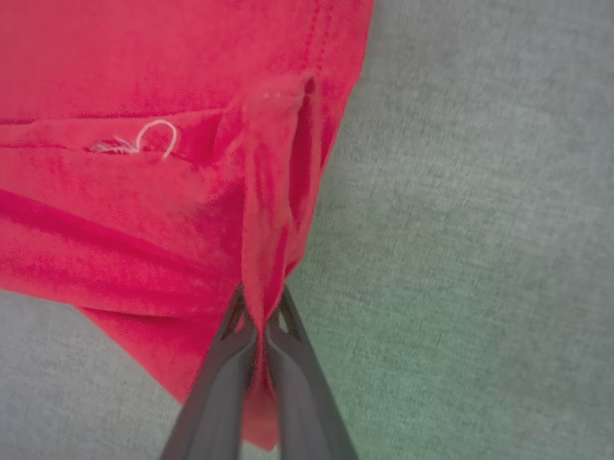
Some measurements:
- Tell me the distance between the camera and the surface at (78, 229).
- Somewhere near 4.7 inches.
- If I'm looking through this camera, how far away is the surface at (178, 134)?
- Looks like 4.6 inches.
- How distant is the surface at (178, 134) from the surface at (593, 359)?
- It comes to 6.3 inches.
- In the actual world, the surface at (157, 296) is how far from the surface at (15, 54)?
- Estimated: 4.8 inches.
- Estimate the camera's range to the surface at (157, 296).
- I'd say 4.6 inches.
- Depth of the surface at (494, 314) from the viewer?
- Close to 4.6 inches.
